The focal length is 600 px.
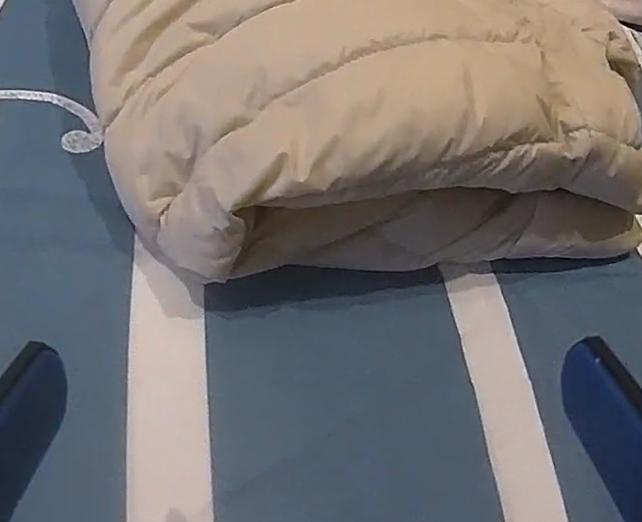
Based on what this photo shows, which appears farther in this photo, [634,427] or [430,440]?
[430,440]

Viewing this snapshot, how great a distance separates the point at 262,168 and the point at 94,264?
8.4 centimetres

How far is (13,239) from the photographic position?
0.22 m

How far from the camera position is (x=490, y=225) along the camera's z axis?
24.6cm

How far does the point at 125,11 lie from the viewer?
0.785 feet

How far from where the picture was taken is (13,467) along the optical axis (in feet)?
0.28

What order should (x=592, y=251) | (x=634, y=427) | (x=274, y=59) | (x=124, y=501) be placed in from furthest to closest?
(x=592, y=251)
(x=274, y=59)
(x=124, y=501)
(x=634, y=427)

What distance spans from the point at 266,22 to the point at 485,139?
92 millimetres

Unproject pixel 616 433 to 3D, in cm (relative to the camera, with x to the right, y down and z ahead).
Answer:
(5.1, 3.1, 9.3)

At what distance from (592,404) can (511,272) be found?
0.581 ft

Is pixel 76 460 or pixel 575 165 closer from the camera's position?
pixel 76 460

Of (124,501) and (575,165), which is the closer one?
(124,501)

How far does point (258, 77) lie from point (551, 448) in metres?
0.18

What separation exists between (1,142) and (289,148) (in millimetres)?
149

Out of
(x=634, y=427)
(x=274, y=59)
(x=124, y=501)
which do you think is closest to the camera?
(x=634, y=427)

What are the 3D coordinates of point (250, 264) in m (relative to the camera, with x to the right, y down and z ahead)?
(-0.025, 0.001, 0.217)

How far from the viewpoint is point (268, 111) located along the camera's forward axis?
19.9 centimetres

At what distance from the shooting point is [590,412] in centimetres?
10.3

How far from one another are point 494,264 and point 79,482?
20.0 centimetres

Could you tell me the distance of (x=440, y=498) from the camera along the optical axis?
0.20m

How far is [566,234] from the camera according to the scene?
0.866 feet

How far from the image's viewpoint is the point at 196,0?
232mm

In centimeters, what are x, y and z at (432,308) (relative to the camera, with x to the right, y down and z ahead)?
(4.7, 2.0, 25.1)
